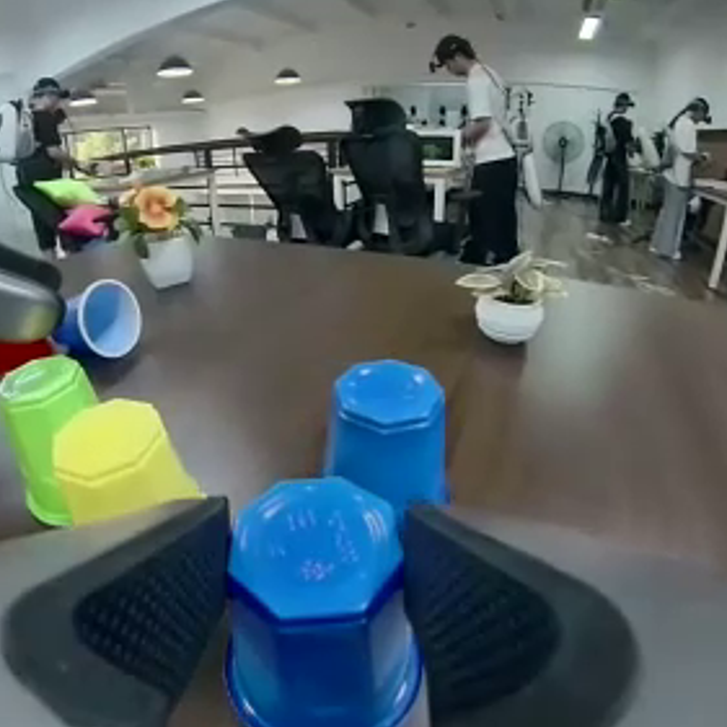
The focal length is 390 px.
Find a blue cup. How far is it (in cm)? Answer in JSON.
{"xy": [386, 435], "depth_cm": 15.2}
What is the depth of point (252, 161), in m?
1.97
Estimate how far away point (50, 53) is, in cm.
361.8
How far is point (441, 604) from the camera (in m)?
0.09
